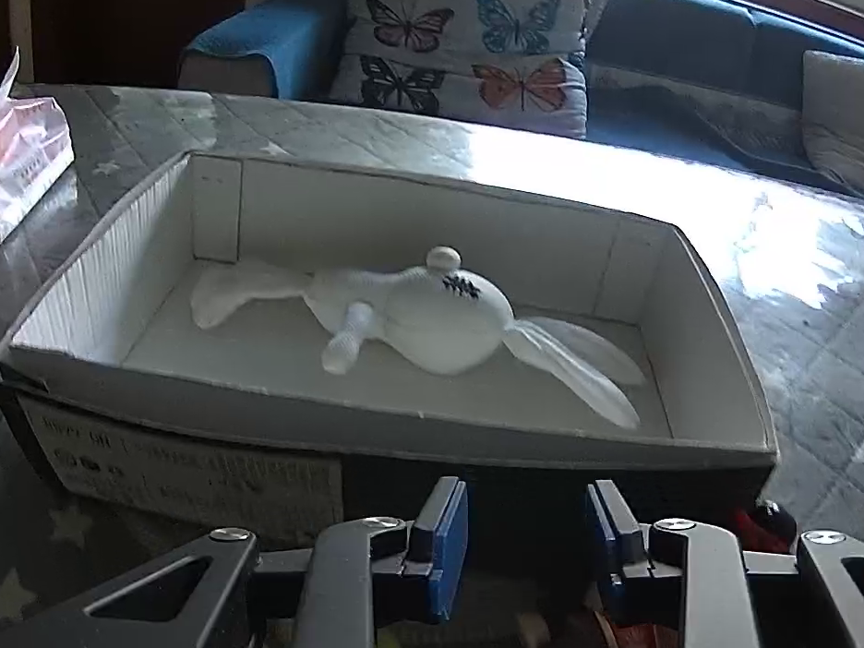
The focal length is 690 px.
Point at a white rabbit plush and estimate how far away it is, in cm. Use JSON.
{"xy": [441, 316], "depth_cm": 30.2}
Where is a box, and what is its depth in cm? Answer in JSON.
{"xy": [226, 424], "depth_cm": 18.9}
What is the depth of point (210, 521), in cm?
22.5
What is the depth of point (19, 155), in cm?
35.6
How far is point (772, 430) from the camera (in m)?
0.23
